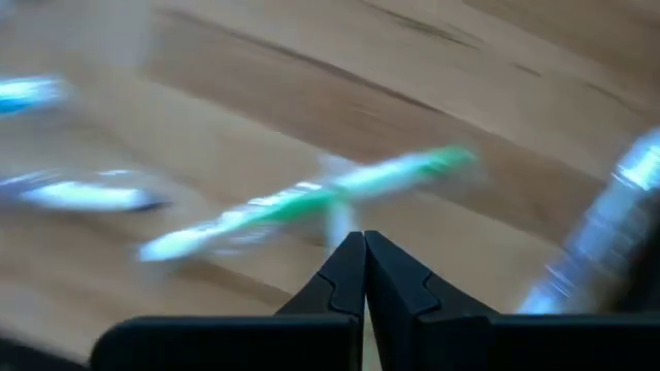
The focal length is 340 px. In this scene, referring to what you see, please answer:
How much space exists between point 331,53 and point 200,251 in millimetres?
135

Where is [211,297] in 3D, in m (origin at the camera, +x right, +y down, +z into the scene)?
(-0.076, 0.068, 0.202)

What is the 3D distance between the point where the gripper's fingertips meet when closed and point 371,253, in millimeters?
23

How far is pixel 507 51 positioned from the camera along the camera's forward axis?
0.576ft

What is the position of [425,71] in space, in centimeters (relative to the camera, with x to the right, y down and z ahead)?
(4.7, -6.1, 17.8)

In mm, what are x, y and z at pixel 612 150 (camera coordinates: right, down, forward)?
(151, -18, 181)

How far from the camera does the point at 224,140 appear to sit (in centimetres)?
18.7

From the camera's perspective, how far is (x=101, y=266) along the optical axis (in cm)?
20.1

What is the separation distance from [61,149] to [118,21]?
8.0 cm

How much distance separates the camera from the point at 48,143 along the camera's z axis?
0.620 feet

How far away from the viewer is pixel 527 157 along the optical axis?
18.3 cm

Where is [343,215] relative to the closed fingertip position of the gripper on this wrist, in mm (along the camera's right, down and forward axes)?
(-7, -1, 78)

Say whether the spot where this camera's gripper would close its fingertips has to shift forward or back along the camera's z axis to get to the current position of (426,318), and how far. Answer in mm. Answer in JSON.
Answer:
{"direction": "back", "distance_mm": 54}

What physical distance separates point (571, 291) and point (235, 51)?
0.752ft

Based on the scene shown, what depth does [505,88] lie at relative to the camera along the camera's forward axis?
0.18 metres

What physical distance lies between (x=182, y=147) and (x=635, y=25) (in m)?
0.25

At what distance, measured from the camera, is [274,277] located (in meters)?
0.20

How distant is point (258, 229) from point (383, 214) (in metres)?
0.07

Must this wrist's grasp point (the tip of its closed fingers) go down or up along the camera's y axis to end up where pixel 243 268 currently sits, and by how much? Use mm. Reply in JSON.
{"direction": "down", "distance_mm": 31}

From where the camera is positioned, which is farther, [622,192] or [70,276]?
[70,276]

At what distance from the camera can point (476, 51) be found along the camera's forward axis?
176 mm

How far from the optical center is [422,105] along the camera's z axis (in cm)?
18.1

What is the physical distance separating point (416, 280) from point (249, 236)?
13.9cm
